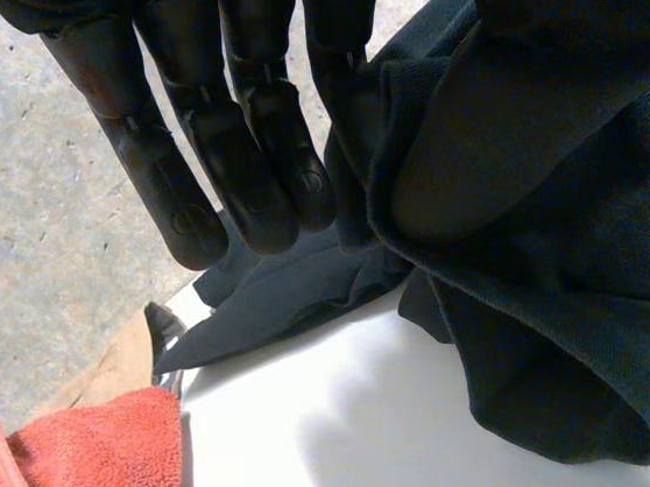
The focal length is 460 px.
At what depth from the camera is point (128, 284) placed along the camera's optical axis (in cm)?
54.8

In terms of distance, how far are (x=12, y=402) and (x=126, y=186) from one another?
278mm

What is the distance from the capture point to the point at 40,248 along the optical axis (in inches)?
20.00

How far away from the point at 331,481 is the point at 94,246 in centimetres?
46.4

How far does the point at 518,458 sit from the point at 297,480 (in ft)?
0.271

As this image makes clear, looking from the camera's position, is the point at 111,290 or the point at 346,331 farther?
the point at 111,290

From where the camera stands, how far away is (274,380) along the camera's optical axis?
0.791ft

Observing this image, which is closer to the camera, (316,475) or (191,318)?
(316,475)

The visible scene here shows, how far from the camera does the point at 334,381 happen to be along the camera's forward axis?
21.0 centimetres

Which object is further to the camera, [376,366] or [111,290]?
[111,290]

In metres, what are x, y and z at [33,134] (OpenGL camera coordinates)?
(-0.320, 0.119, -0.496)

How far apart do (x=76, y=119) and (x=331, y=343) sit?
17.25 inches

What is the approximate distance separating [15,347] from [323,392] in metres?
0.461

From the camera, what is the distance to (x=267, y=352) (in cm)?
27.0

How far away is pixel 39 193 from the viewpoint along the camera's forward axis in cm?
50.3

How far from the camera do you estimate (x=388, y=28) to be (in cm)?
65.6

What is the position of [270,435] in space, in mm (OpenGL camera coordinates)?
(-25, -87, -204)

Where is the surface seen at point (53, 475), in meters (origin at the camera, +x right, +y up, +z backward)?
(-0.106, -0.091, -0.174)

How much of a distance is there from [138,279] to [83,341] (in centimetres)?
9.6

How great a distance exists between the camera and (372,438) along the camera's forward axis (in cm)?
16.9

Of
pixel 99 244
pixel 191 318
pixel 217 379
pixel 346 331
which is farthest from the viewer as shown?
pixel 99 244

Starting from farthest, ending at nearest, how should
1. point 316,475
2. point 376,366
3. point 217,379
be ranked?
point 217,379 → point 376,366 → point 316,475

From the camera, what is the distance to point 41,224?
50.6 cm
